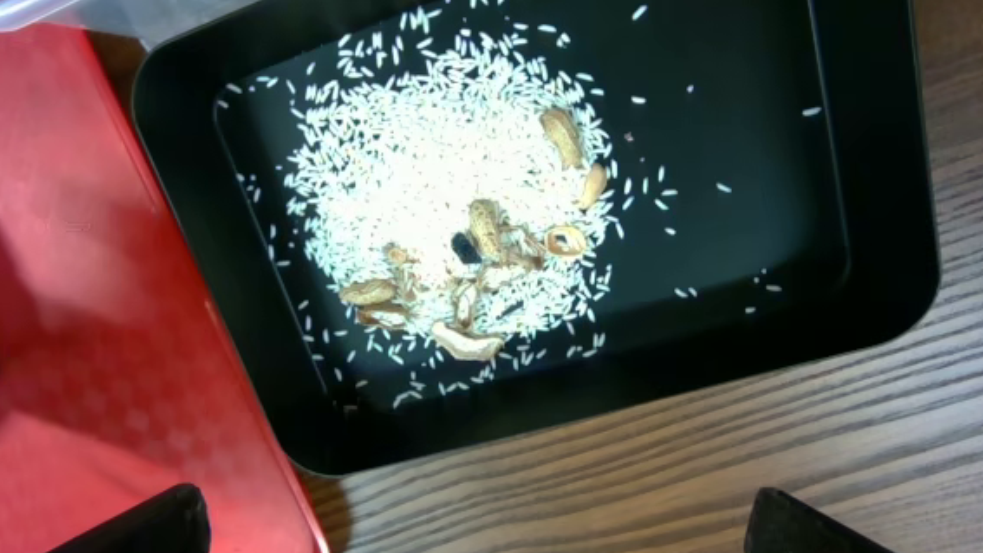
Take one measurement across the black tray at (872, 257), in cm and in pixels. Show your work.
True size ≈ 27.2 cm
Edges: (197, 260), (920, 96)
Size in pixels = sqrt((920 - 197)^2 + (260 - 96)^2) = 741 px
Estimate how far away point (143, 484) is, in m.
0.306
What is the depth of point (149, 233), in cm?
26.5
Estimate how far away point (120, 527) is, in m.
0.074
